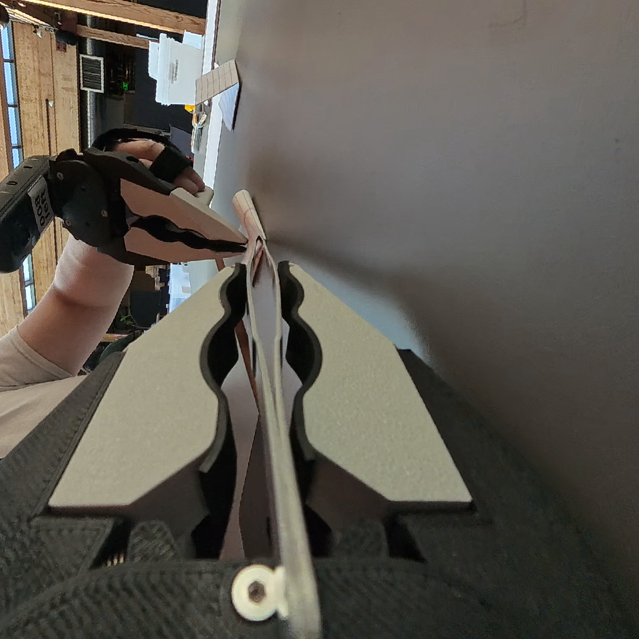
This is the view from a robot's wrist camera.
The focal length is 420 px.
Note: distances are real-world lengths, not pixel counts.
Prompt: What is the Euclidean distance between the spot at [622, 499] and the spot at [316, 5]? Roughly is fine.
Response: 22 centimeters

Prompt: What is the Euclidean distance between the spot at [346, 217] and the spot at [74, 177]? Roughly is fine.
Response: 24 centimeters

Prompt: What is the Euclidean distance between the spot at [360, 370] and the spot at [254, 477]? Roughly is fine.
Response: 18 centimeters

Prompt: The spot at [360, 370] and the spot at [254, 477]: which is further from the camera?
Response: the spot at [254, 477]

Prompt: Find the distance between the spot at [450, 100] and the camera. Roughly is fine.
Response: 11 centimeters

